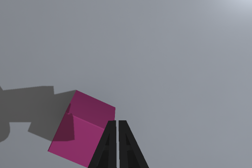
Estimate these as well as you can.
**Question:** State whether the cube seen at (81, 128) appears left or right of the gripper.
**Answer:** Left.

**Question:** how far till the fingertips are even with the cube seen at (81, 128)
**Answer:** Roughly 3.4 centimeters.

